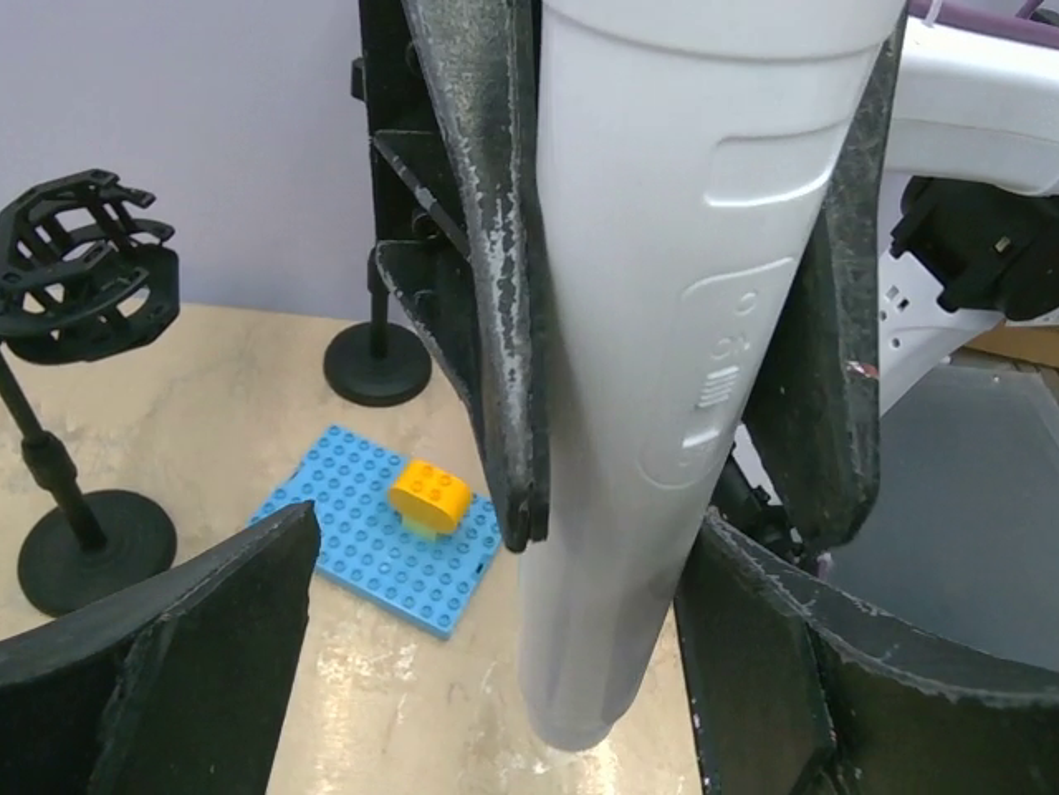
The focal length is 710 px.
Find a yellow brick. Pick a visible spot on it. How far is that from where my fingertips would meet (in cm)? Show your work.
Where the fingertips would meet: at (495, 520), depth: about 14.8 cm
Yellow brick: at (427, 492), depth: about 56.7 cm
Ahead = object depth - fingertip depth = 56.7 - 14.8 = 41.9 cm
Right of the fingertips: about -7.7 cm
Down from the fingertips: about 4.7 cm
Straight-line distance = sqrt(ahead^2 + right^2 + down^2) = sqrt(41.9^2 + (-7.7)^2 + 4.7^2) = 42.9 cm
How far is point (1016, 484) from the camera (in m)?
0.786
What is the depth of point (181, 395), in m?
0.678
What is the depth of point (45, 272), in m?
0.330
